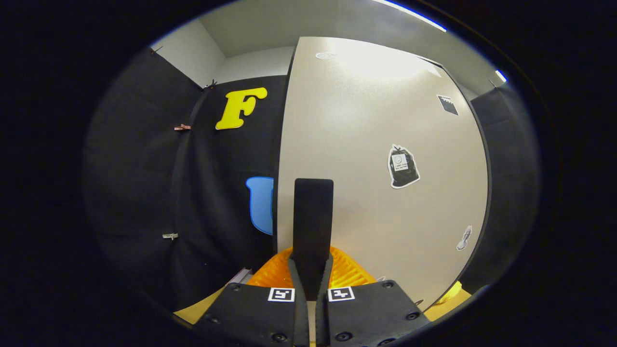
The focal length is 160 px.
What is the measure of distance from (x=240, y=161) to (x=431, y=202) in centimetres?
72.6

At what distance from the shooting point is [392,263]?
0.132m

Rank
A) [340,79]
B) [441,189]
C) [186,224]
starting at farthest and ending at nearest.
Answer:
[186,224] > [340,79] > [441,189]

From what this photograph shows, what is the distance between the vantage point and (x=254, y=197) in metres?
0.663

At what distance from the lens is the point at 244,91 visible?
2.359 ft

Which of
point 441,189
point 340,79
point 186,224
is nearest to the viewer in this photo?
point 441,189

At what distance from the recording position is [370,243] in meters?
0.139

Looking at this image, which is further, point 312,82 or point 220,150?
point 220,150

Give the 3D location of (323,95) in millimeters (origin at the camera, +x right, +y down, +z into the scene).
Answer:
(17, -117, 169)

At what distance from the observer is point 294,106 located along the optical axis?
17.0 cm

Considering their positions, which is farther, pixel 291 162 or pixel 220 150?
pixel 220 150

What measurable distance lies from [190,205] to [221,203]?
0.231 metres

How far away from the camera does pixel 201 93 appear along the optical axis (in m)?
0.729

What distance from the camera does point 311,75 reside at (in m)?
0.177

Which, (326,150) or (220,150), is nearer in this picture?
(326,150)

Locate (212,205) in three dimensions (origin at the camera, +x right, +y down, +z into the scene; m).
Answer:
(-0.492, 0.160, 0.657)

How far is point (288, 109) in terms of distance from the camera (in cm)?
17.0

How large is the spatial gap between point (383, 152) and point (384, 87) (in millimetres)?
113

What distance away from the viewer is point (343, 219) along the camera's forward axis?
0.484 feet

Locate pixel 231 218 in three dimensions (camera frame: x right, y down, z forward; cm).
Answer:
(-37.7, 22.7, 65.3)

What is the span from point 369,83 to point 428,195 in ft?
0.593

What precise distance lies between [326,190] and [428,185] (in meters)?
0.128

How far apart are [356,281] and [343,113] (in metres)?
0.182
